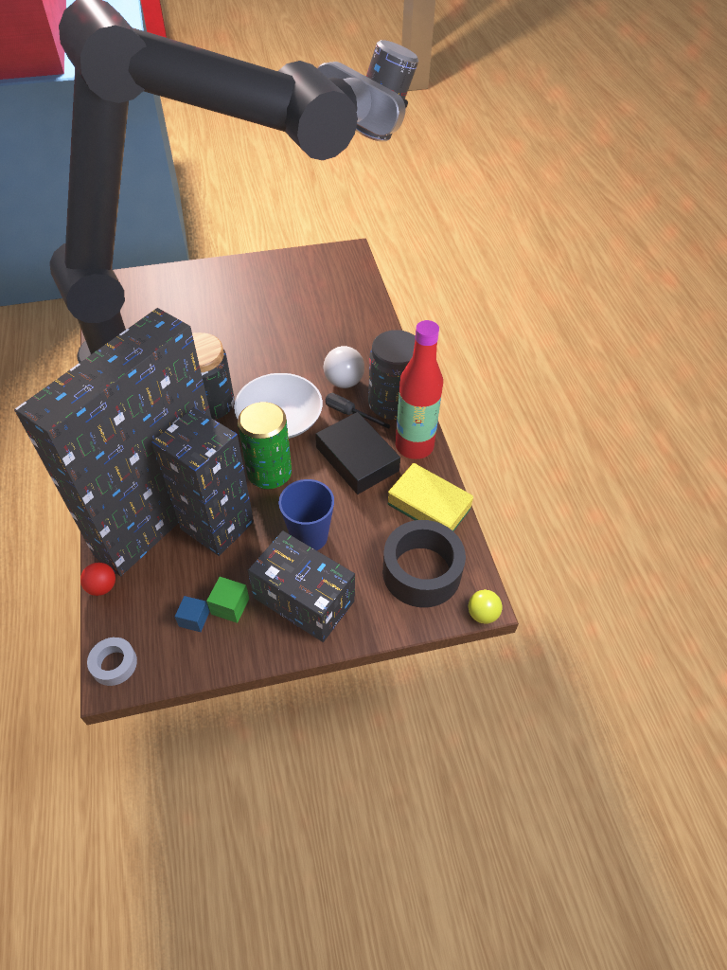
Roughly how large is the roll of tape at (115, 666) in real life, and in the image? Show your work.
Real size ≈ 5.9 cm
Endpoints: (99, 642), (125, 680)
Size in the image = √((125 - 99)² + (680 - 642)²) = 46 px
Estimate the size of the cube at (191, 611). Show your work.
Real size ≈ 3.7 cm
Endpoints: (188, 628), (195, 598)
Size in the image = √((195 - 188)² + (628 - 598)²) = 31 px
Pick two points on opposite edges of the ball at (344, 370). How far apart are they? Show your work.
Real size ≈ 6.5 cm
Endpoints: (344, 346), (344, 387)
Size in the image = 387 - 346 = 41 px
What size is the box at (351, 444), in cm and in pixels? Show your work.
Real size ≈ 11.4 cm
Endpoints: (334, 424), (382, 480)
Size in the image = √((382 - 334)² + (480 - 424)²) = 74 px
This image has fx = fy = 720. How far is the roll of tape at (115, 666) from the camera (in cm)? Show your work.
Distance from the camera = focal length · real size / size in the image = 720 · 5.9 / 46 = 92.3 cm
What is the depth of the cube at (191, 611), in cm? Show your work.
Distance from the camera = focal length · real size / size in the image = 720 · 3.7 / 31 = 85.9 cm
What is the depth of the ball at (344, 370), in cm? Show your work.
Distance from the camera = focal length · real size / size in the image = 720 · 6.5 / 41 = 114.1 cm
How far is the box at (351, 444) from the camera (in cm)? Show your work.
Distance from the camera = focal length · real size / size in the image = 720 · 11.4 / 74 = 110.9 cm
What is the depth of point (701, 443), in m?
1.933
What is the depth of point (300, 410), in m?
1.145
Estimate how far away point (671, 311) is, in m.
2.259
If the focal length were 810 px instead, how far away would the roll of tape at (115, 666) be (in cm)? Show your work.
Distance from the camera = focal length · real size / size in the image = 810 · 5.9 / 46 = 103.9 cm
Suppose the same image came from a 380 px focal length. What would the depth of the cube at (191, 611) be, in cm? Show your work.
Distance from the camera = focal length · real size / size in the image = 380 · 3.7 / 31 = 45.4 cm
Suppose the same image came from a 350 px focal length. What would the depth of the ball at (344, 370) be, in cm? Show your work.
Distance from the camera = focal length · real size / size in the image = 350 · 6.5 / 41 = 55.5 cm
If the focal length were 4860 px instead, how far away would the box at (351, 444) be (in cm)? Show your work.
Distance from the camera = focal length · real size / size in the image = 4860 · 11.4 / 74 = 748.7 cm
